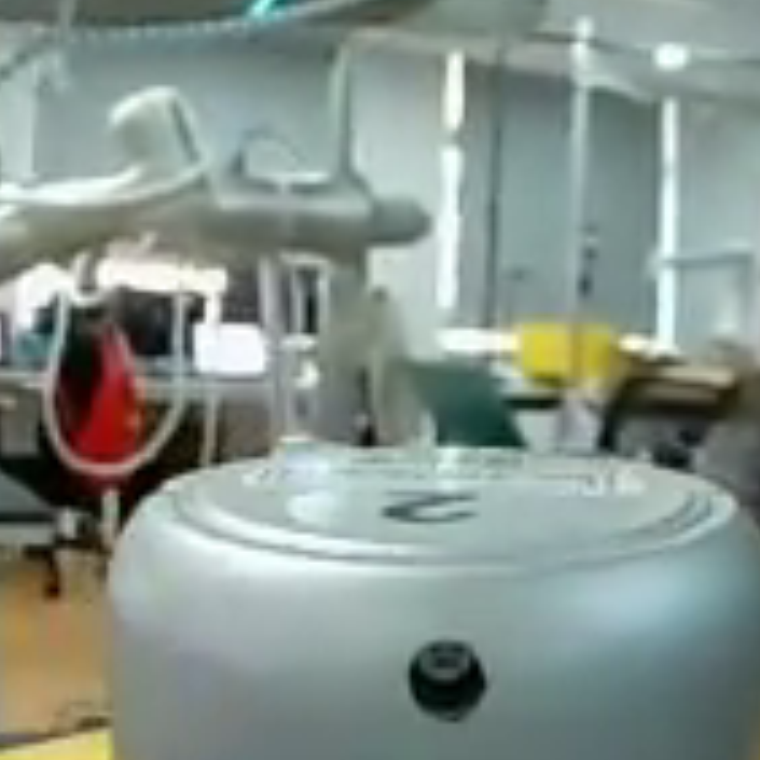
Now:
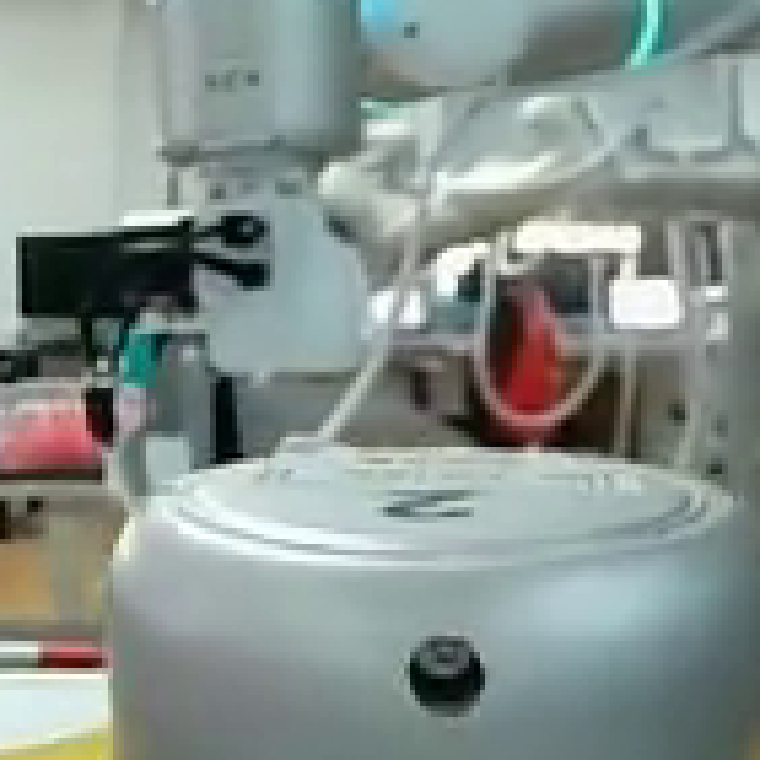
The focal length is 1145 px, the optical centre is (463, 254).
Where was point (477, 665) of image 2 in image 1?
moved
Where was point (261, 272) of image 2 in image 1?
out of view
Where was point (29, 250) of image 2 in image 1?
out of view
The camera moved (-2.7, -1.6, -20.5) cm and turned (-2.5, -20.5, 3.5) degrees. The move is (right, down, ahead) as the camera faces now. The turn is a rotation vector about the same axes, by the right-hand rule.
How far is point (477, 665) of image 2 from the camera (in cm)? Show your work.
Match in image 1: it moved, so can't triangulate
Estimated depth ~ 6.8 cm
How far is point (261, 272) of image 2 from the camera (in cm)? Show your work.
Match in image 1: out of view, so can't triangulate
Estimated depth ~ 46.7 cm
